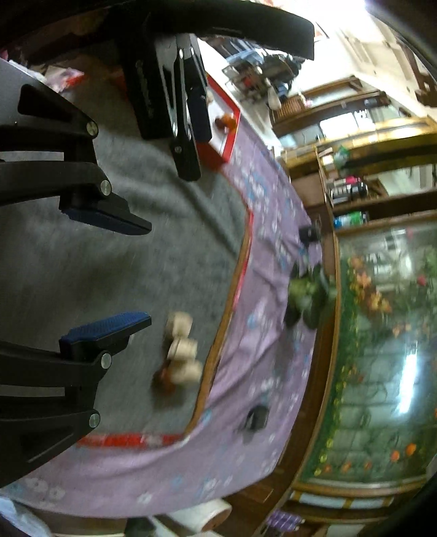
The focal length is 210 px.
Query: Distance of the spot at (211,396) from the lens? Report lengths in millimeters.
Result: 241
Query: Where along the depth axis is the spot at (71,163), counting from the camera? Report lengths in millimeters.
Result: 54
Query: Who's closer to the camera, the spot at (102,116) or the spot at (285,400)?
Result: spot at (102,116)
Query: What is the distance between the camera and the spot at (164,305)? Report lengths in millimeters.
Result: 219
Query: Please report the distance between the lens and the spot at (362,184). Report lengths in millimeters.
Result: 1366
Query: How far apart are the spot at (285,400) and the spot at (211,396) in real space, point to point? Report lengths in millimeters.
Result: 315
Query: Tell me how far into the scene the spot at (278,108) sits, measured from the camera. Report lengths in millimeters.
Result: 2283
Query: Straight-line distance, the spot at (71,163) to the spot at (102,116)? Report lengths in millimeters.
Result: 204
